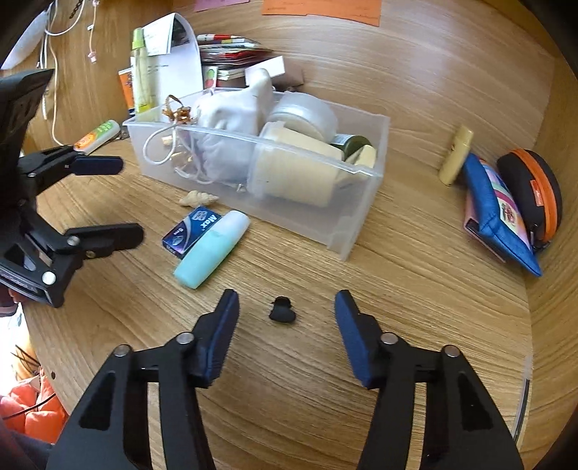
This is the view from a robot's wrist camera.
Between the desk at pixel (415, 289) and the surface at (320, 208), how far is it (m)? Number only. 0.101
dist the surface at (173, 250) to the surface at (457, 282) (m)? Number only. 0.247
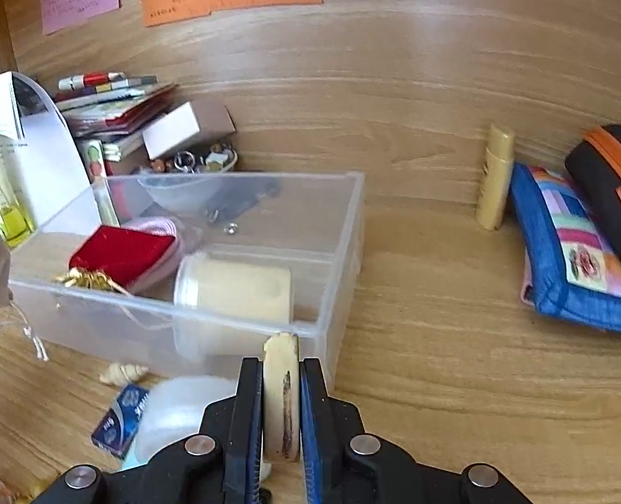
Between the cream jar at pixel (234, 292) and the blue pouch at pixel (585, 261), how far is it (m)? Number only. 0.235
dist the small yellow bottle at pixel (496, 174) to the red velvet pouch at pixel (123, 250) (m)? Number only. 0.330
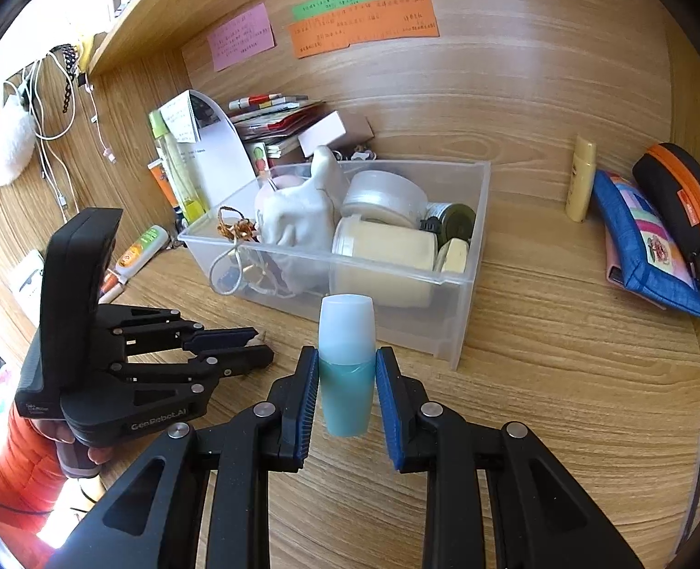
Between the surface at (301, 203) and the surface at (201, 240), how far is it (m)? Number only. 0.098
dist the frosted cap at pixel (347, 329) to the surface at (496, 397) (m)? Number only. 0.110
